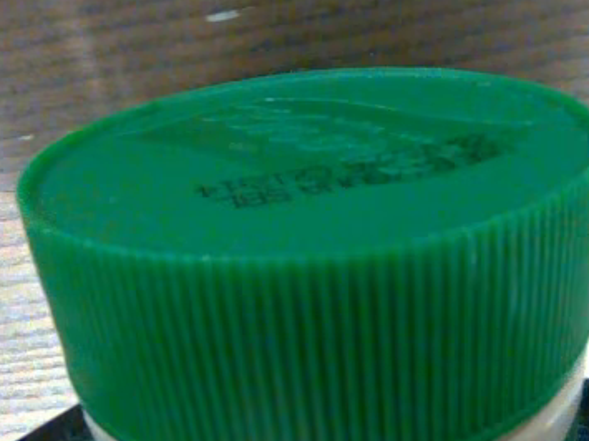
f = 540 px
How much left-right adjustment before the fingers are lined up with the green ribbed lid? -> left by 0.3 cm
How far is the green ribbed lid from the tool's pointing line, up or down, in the wrist camera image? -> up by 4.5 cm
Give me the depth of the green ribbed lid. -> 5.8 cm
